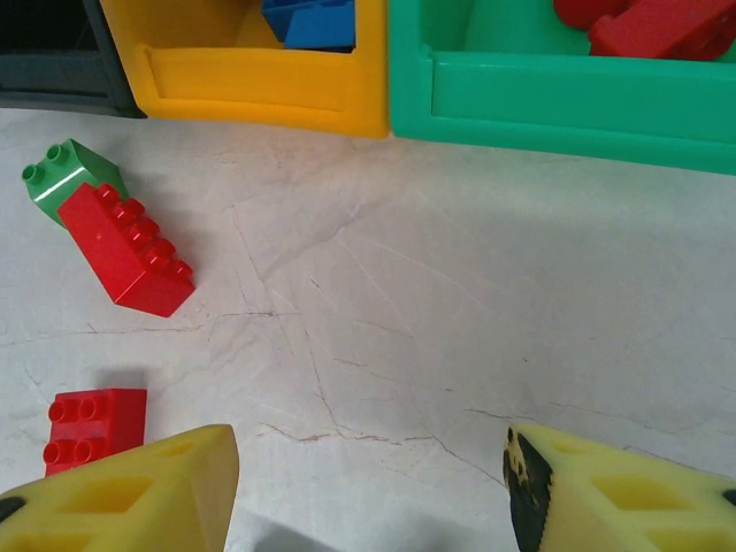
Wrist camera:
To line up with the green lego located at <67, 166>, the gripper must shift left.
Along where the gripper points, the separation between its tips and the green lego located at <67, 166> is 5.8 in.
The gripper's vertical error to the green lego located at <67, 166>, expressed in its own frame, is 1.0 in up.
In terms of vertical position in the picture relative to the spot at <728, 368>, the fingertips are further down.
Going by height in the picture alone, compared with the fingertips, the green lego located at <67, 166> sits higher.
